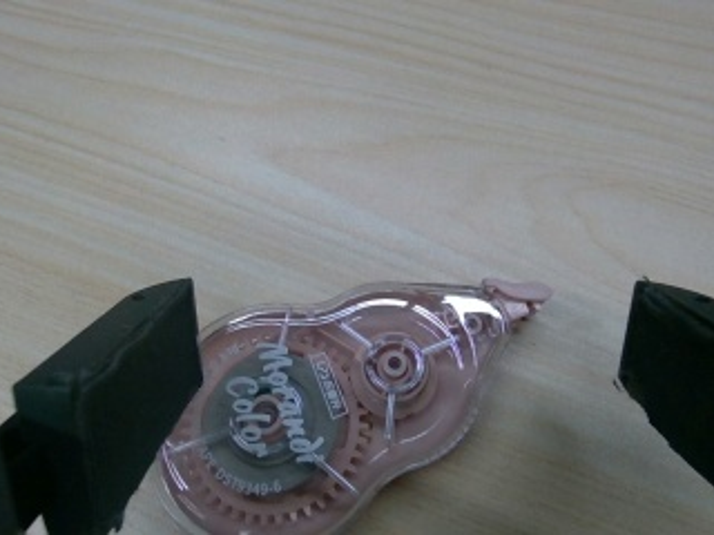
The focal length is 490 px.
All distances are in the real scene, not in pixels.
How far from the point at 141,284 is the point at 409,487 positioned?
85 mm

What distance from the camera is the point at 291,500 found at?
0.333 feet

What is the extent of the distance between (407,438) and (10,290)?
4.34 inches

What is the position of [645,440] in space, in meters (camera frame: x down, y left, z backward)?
(0.039, -0.066, -0.109)

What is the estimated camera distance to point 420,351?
113 mm

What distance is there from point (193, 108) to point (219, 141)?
0.02m

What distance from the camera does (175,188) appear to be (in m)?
0.14

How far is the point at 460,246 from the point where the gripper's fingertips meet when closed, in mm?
28

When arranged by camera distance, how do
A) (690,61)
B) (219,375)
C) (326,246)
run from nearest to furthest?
(219,375)
(326,246)
(690,61)

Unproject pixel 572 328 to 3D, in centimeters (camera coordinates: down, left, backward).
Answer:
(1.5, -5.4, -12.0)

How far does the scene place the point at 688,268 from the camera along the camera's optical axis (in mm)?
125

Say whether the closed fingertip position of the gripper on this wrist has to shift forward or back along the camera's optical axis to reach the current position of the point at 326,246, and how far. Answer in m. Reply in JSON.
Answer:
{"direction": "forward", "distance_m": 0.020}

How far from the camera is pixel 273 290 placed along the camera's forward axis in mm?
127

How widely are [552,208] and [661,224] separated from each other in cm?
3.0

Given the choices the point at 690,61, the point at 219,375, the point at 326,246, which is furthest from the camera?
the point at 690,61

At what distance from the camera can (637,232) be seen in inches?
5.11

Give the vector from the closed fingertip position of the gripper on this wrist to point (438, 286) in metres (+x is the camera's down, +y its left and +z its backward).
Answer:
(-0.002, -0.010, -0.010)

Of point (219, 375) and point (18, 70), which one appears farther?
point (18, 70)

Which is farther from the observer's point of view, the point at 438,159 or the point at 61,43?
the point at 61,43

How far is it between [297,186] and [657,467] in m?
0.11

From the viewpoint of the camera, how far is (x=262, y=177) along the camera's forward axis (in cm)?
14.1

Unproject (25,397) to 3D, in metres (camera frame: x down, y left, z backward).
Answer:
(0.016, 0.040, -0.059)

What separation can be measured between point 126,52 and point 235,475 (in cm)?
14.2

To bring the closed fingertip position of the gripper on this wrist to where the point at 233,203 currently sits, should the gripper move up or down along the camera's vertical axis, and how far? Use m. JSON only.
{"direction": "up", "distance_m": 0.024}

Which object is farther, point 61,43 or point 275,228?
point 61,43

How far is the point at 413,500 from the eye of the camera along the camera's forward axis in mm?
106

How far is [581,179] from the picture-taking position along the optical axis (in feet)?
0.45
